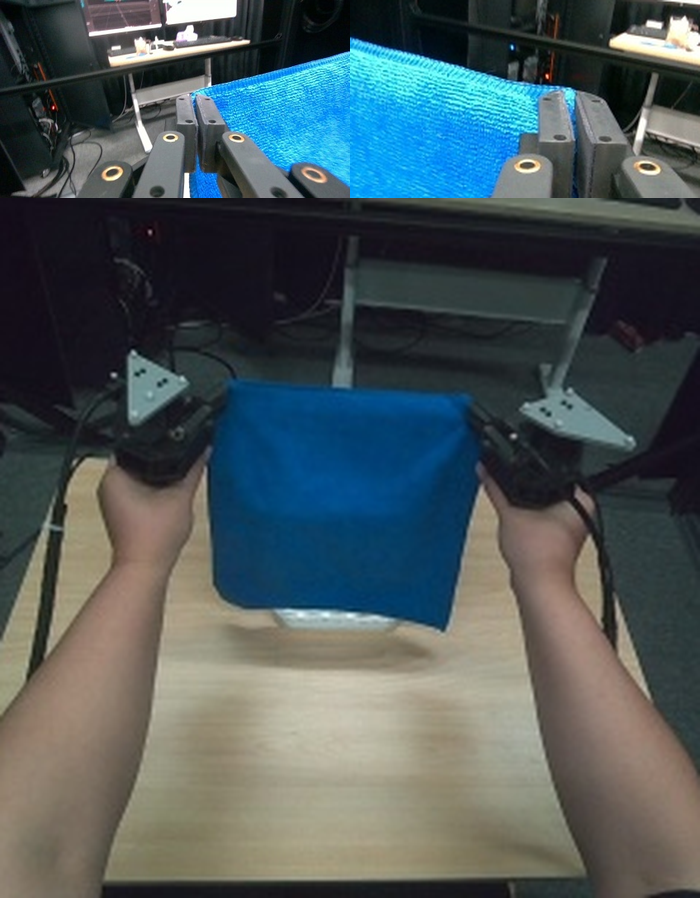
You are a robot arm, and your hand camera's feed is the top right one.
[request] What's the camera's distance to the spot at (526, 23)? Use a full sentence.
[reply] The depth at the spot at (526, 23) is 1.96 m.
[request] The spot at (526, 23) is how far from the spot at (616, 41)? Use a full sentence.
[reply] Going straight from the spot at (616, 41) to the spot at (526, 23) covers 0.94 m.
[request] In the actual world, the spot at (561, 121) is how far from the spot at (540, 69)? Use a full sentence.
[reply] The distance separating the spot at (561, 121) and the spot at (540, 69) is roughly 1.96 m.
[request] quick q: the spot at (643, 20) under 1 m from the cam? (yes/no)
[reply] no
[request] Taking depth into account, what's the distance between the spot at (622, 108) and the spot at (394, 13)? Use a full sentence.
[reply] The vector from the spot at (622, 108) to the spot at (394, 13) has a length of 1.36 m.
[request] Determine whether the spot at (394, 13) is positioned farther from the camera than the spot at (561, 121). (yes/no)
[reply] yes
[request] Determine the additional camera distance of the spot at (540, 69) over the spot at (616, 41). Use a full sentence.
[reply] From the viewpoint, the spot at (540, 69) is farther than the spot at (616, 41) by approximately 0.94 m.
